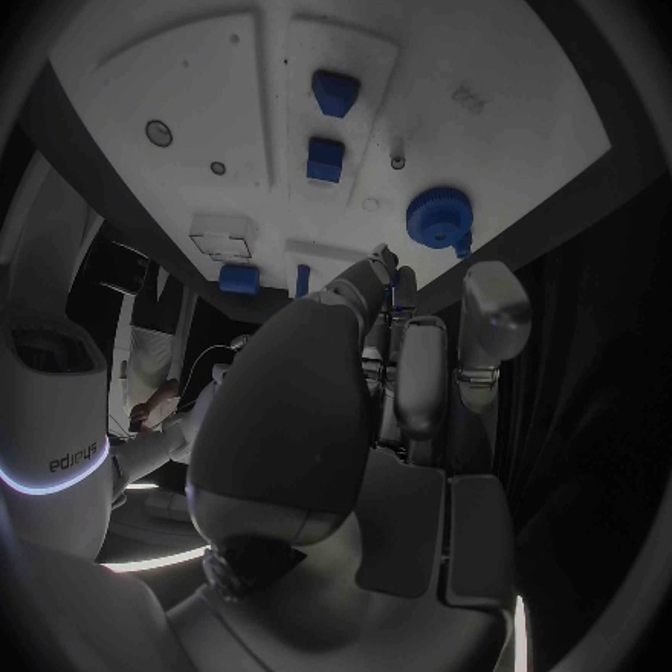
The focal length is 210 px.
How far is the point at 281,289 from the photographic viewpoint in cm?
39.1

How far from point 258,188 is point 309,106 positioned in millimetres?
76

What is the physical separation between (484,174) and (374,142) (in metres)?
0.084

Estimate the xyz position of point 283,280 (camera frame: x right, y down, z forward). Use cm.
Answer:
(-8.7, -7.3, 33.1)

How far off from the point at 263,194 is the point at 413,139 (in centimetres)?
12.8

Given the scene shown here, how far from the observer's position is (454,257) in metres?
0.213

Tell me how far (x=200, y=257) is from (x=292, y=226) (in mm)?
176

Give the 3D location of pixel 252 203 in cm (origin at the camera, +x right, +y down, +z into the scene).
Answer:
(-7.9, -10.0, 17.2)

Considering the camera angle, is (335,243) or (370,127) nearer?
(370,127)

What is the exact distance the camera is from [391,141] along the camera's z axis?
10.8cm

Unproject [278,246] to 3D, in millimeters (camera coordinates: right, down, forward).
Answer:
(-70, -87, 240)

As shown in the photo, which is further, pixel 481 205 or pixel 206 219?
pixel 206 219

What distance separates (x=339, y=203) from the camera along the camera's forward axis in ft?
0.514

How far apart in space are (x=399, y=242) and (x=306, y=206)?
0.338ft

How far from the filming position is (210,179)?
0.132m

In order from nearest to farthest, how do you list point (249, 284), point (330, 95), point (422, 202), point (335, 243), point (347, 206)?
point (330, 95)
point (422, 202)
point (347, 206)
point (335, 243)
point (249, 284)

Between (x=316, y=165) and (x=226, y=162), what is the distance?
0.240 ft

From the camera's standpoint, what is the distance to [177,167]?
115 mm

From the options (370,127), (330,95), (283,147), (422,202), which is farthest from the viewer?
(422,202)

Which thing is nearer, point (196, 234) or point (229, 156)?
point (229, 156)

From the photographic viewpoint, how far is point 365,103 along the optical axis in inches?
3.23

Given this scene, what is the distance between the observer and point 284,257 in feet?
0.783

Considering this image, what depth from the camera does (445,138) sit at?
0.318ft
